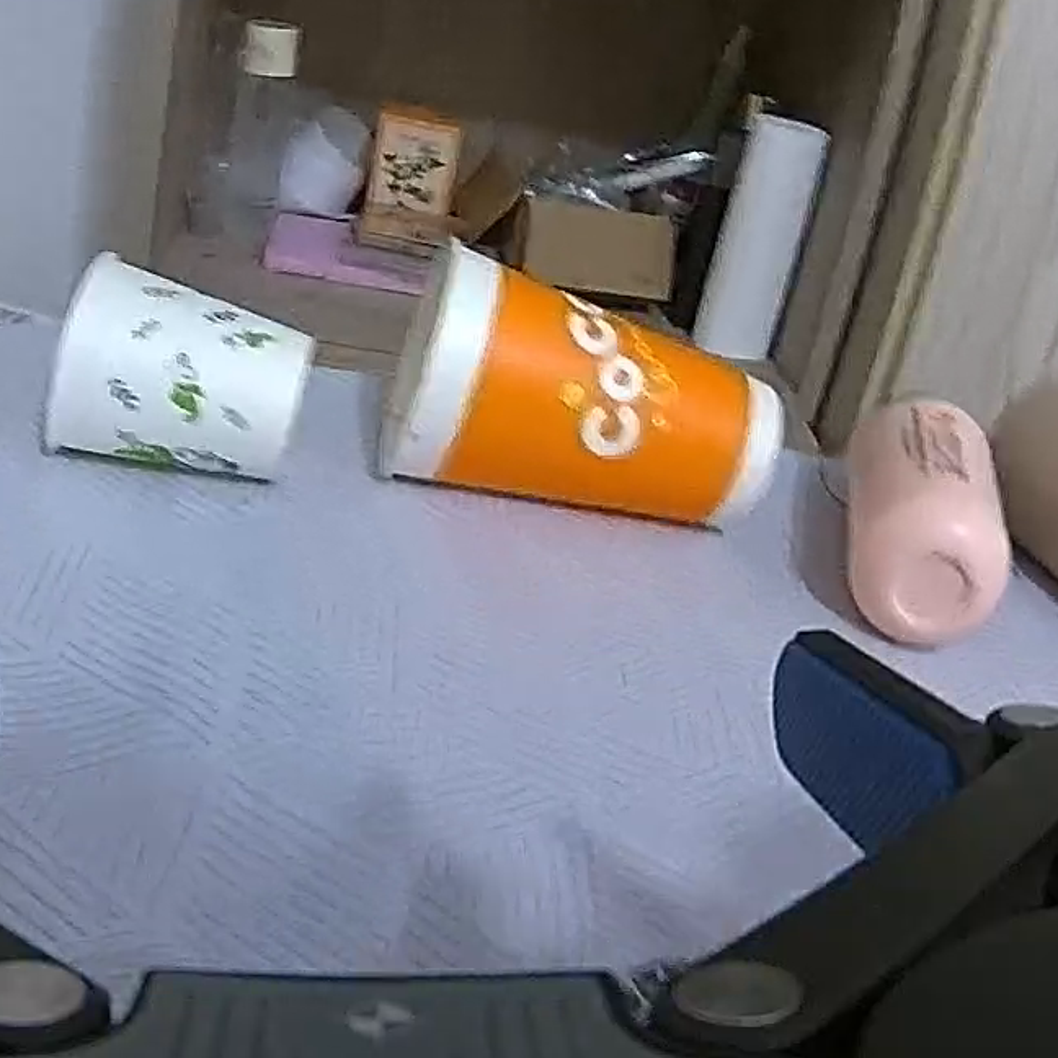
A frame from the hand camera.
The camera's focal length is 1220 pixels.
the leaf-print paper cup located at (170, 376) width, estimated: 8 centimetres
